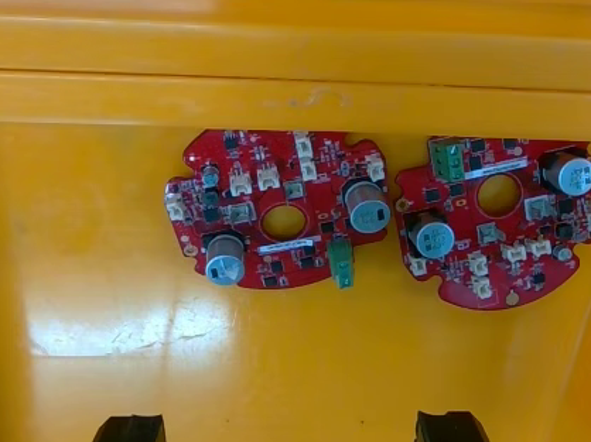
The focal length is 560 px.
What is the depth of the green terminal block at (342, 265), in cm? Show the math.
True size ≈ 2.2 cm
Edge pixels: (337, 238), (346, 287)
Size in the image = √((346 - 337)² + (287 - 238)²) = 50 px
Distance = focal length × true size / size in the image = 560 × 2.2 / 50 = 24.6 cm
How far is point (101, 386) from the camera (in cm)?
27.5
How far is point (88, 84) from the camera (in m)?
0.153
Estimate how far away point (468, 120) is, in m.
0.164
